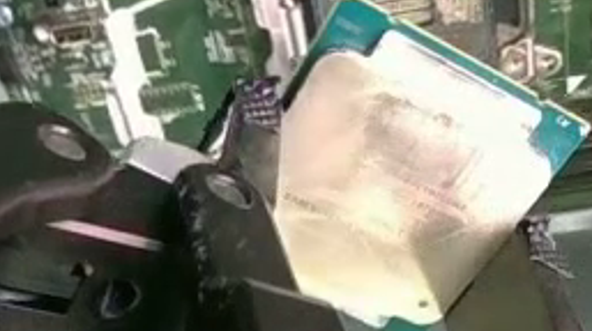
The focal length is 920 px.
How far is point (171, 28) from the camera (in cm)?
31.0
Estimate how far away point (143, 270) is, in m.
0.11
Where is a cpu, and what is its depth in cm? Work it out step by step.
Pixel: (408, 180)
Endpoints: (282, 114), (506, 238)
Size in the image = sqrt((506 - 282)**2 + (238 - 114)**2) = 256 px
Actual size ~ 4.2 cm
Depth = focal length * actual size / size in the image = 920 * 4.2 / 256 = 15.1 cm
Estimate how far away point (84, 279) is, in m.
0.10
